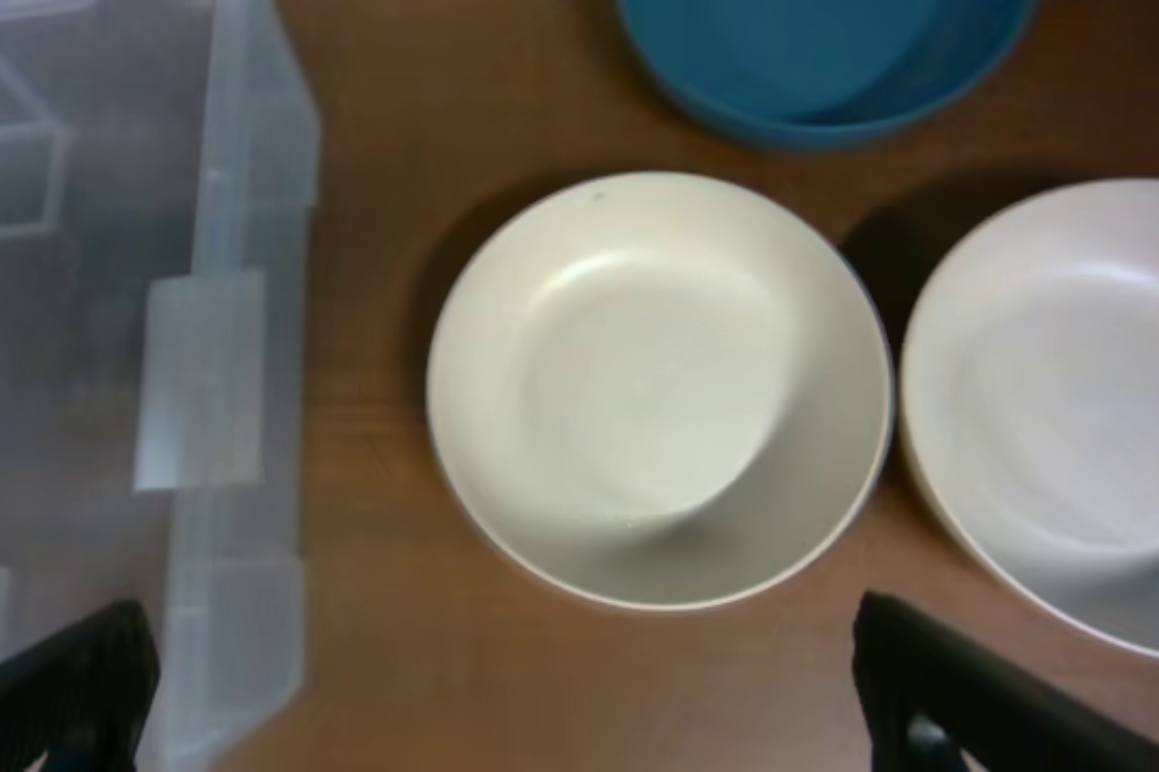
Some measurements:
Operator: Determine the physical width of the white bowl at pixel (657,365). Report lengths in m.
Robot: 0.208 m
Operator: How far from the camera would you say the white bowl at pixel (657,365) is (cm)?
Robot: 36.3 cm
